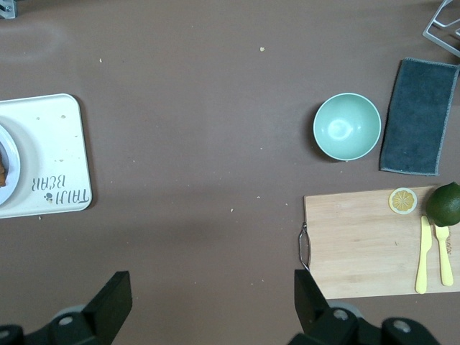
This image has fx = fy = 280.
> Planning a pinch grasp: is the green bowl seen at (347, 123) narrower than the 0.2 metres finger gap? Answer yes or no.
yes
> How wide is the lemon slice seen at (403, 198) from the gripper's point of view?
0.060 metres
